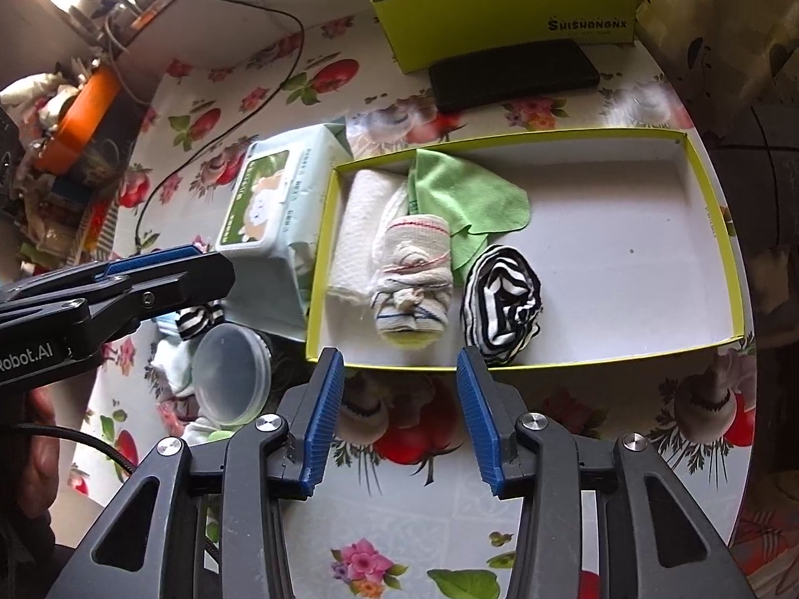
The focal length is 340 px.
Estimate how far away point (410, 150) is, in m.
0.243
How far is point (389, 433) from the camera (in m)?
0.212
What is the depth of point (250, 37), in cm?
44.8
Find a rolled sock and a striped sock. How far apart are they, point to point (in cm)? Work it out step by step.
Rolled sock: pixel (412, 282), depth ≈ 19.3 cm
Striped sock: pixel (501, 307), depth ≈ 18.4 cm
Offset across the image ≈ 5.1 cm
Depth offset = 19.3 − 18.4 = 0.9 cm
Total distance = √(offset across the image² + depth offset²) = √(5.1² + 0.9²) = 5.2 cm
